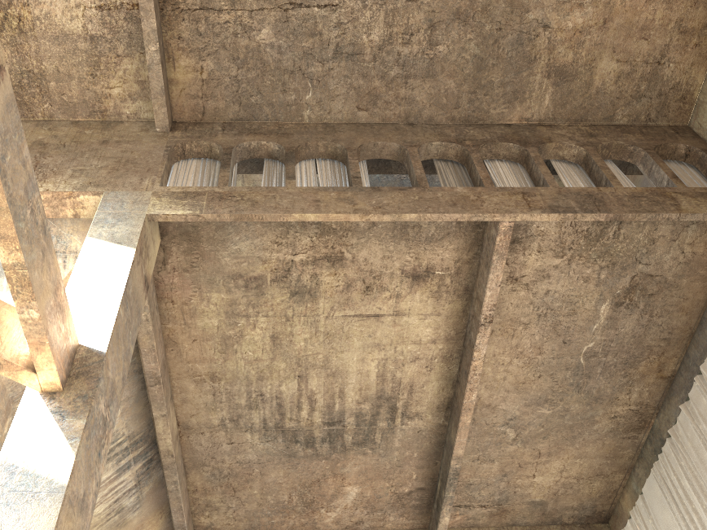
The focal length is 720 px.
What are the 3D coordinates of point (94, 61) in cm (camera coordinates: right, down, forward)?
(-367, -286, 1044)

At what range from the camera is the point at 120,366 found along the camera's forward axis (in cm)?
707

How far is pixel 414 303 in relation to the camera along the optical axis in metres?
10.5

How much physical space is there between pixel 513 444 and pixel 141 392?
21.0 feet

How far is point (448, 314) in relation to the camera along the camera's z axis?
10640 millimetres

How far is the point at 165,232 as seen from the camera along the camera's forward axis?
951 centimetres

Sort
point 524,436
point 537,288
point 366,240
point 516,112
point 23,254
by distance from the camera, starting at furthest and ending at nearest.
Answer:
point 524,436, point 516,112, point 537,288, point 366,240, point 23,254

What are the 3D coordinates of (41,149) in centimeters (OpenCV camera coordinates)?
(-431, -158, 1003)

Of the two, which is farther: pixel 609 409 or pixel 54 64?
pixel 609 409

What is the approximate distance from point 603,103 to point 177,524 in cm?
986

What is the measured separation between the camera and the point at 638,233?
1009cm

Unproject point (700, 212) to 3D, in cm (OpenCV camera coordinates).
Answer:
(441, -66, 934)

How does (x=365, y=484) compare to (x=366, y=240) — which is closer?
(x=366, y=240)

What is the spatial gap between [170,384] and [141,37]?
506 centimetres

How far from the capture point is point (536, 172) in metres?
10.3

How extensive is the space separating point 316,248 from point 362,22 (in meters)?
3.26

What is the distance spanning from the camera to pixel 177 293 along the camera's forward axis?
10056 mm

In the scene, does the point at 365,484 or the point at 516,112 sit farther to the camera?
the point at 365,484

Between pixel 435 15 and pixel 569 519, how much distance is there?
31.3 feet

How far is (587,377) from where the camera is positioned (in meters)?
11.6

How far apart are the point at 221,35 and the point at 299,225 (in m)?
2.99

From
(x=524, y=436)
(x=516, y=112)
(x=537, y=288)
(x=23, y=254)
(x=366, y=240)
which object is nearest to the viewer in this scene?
(x=23, y=254)

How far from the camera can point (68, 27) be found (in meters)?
10.2
